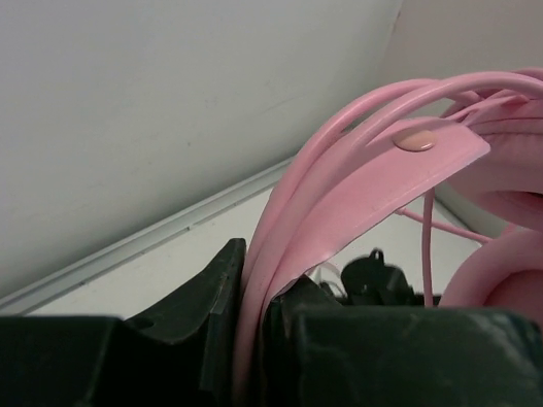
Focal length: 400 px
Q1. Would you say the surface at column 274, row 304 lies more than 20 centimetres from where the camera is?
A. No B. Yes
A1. A

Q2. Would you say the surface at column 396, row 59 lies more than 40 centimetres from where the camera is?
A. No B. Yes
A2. B

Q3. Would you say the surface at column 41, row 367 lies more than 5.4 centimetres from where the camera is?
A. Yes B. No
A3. B

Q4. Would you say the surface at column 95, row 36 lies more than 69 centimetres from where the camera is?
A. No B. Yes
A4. A

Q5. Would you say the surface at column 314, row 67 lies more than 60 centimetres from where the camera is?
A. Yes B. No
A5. A

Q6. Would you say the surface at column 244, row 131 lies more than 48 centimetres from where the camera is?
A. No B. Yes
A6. B

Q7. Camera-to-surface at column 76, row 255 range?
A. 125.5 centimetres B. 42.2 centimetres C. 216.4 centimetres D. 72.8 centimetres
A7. D

